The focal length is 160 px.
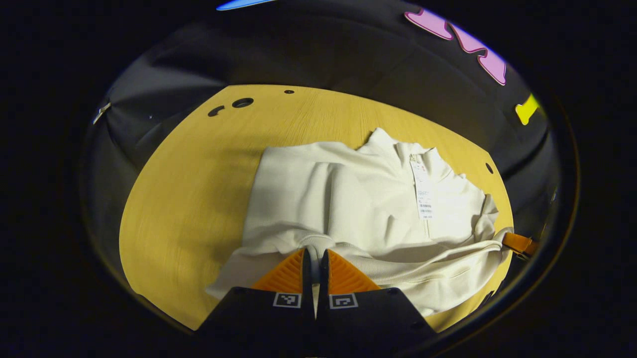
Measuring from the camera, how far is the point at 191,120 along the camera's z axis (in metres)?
0.272

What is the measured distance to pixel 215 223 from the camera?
0.545 ft

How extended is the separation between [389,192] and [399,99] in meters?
0.333

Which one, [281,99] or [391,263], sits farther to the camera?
[281,99]

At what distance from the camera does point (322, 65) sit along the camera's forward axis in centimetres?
29.2

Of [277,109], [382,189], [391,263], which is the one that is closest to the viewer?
[391,263]

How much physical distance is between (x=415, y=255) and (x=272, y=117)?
364mm

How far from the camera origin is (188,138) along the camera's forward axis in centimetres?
23.9

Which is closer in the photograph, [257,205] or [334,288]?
[334,288]

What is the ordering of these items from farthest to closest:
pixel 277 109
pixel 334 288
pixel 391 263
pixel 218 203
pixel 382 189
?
1. pixel 277 109
2. pixel 382 189
3. pixel 218 203
4. pixel 391 263
5. pixel 334 288

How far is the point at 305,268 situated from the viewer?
0.319ft

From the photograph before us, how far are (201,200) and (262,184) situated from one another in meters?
0.097

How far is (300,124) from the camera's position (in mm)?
283

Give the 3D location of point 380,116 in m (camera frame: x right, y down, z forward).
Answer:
(0.151, -0.182, 0.335)

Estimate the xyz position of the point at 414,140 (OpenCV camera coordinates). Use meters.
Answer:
(0.218, -0.109, 0.303)

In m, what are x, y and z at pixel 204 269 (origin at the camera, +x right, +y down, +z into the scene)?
(-0.139, 0.121, 0.129)

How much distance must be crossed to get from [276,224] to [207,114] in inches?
13.73

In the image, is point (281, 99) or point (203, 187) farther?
point (281, 99)

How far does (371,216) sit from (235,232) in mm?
171

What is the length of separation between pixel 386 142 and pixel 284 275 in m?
0.278

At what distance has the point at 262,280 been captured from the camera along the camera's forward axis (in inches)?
3.11

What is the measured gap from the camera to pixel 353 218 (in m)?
0.178

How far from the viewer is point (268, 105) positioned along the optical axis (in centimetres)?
31.4
